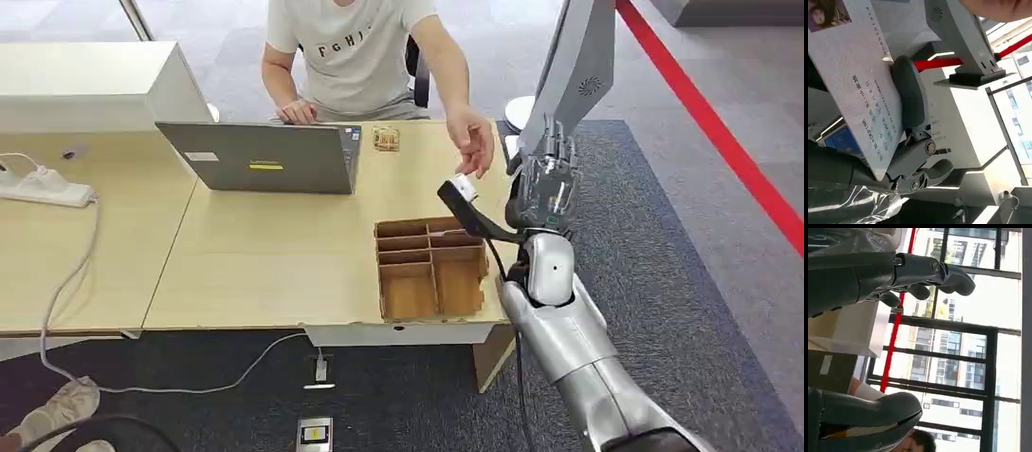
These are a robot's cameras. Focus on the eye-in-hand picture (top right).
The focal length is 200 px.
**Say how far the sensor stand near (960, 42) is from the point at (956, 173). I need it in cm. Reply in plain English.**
A straight line from the sensor stand near (960, 42) to the point at (956, 173) would be 283 cm long.

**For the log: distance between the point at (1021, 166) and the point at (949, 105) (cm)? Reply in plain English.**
As the crow flies, the point at (1021, 166) to the point at (949, 105) is 192 cm.

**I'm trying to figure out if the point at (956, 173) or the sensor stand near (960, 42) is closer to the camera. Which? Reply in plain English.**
Weighing the point at (956, 173) against the sensor stand near (960, 42) for camera distance, the nearer is the sensor stand near (960, 42).

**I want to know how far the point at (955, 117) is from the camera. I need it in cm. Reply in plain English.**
Seen from the camera, the point at (955, 117) lies at a depth of 334 cm.

